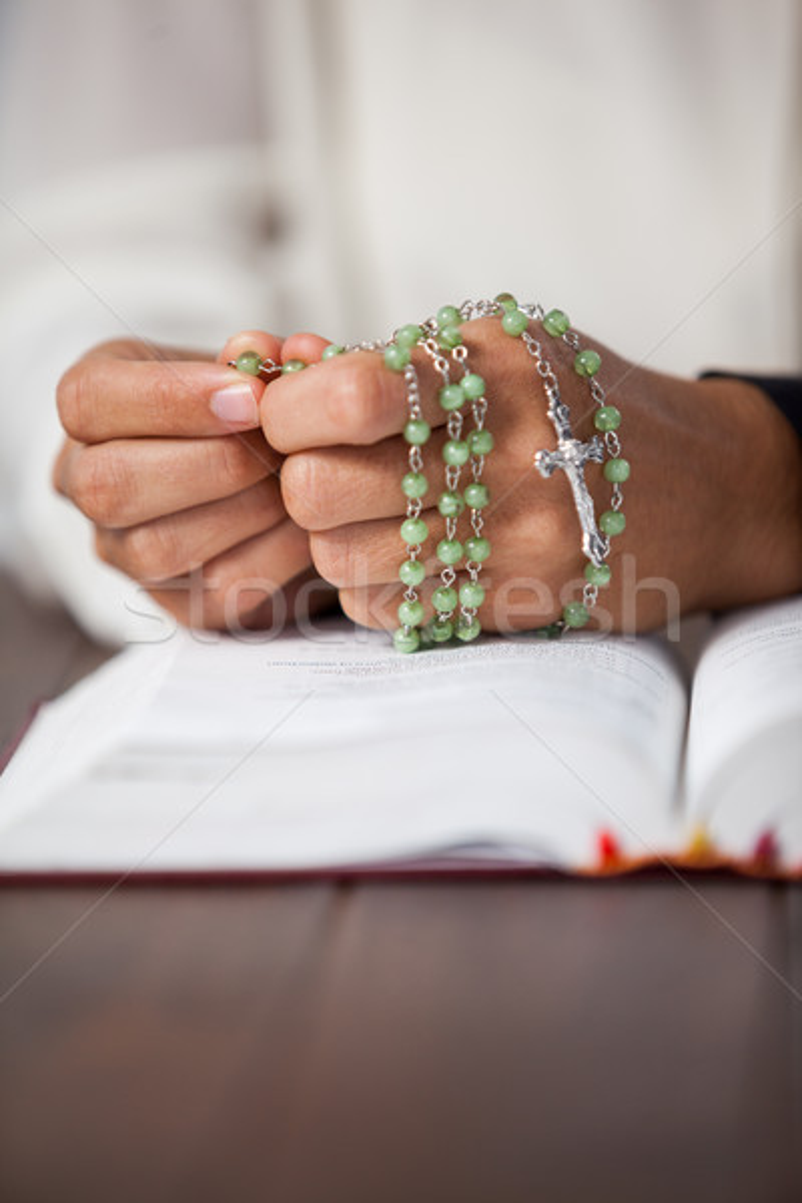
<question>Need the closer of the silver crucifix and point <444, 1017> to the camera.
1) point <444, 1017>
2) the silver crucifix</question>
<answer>1</answer>
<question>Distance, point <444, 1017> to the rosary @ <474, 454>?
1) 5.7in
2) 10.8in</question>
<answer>1</answer>
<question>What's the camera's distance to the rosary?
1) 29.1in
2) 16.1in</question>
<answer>2</answer>
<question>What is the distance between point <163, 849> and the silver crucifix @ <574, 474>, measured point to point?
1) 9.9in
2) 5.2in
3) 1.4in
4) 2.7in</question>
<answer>2</answer>
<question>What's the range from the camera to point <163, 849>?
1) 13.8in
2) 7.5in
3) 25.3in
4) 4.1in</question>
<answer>1</answer>
